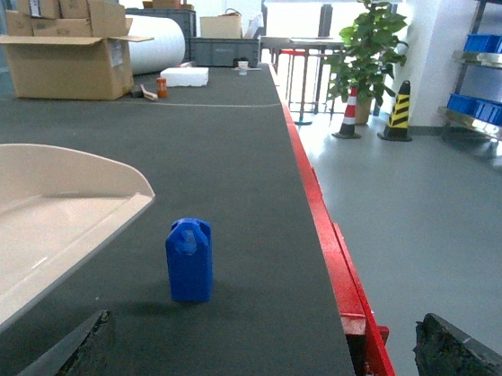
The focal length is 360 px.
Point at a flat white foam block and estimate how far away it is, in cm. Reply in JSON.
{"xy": [185, 77], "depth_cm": 196.9}
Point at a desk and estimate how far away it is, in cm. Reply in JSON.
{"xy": [230, 170], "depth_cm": 83.7}
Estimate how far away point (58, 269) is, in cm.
27.6
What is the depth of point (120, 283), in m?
0.458
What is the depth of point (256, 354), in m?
0.360
